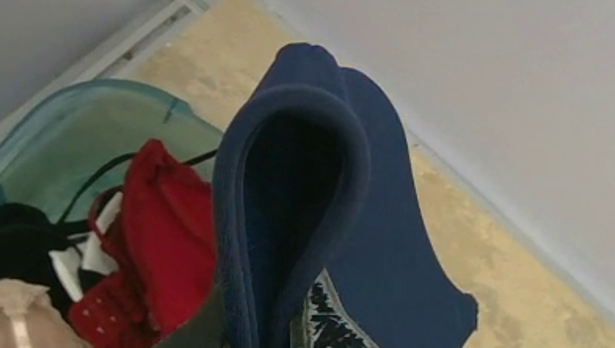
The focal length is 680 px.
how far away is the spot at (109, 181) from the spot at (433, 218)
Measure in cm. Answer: Somewhere around 32.6 centimeters.
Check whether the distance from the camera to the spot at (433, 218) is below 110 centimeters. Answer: Yes
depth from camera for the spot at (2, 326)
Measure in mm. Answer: 385 millimeters from the camera.
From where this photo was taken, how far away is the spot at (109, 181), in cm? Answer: Around 48.2 centimeters.
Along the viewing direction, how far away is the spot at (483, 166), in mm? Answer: The camera is 693 millimeters from the spot at (483, 166).
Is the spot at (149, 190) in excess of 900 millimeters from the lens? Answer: No
